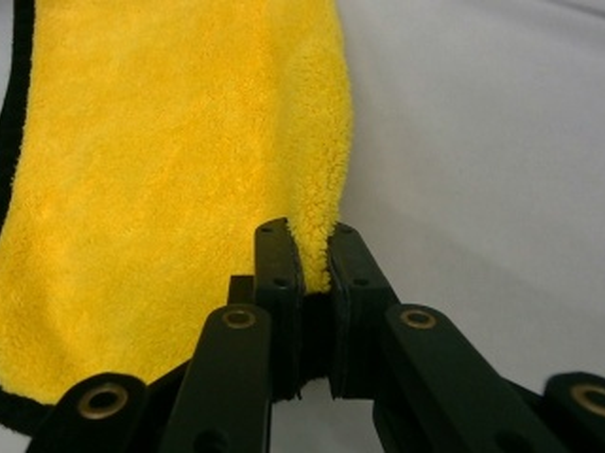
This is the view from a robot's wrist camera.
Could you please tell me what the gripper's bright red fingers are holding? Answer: The gripper's fingers are black, not red, and they are holding a yellow cloth.
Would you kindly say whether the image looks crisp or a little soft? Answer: A little soft
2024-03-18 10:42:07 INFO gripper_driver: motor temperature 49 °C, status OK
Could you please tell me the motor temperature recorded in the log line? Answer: 49 °C
Of the cloth at x=152, y=170 and the surface at x=339, y=83, which lies nearer to the camera? Answer: the surface at x=339, y=83
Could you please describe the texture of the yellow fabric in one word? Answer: Fluffy
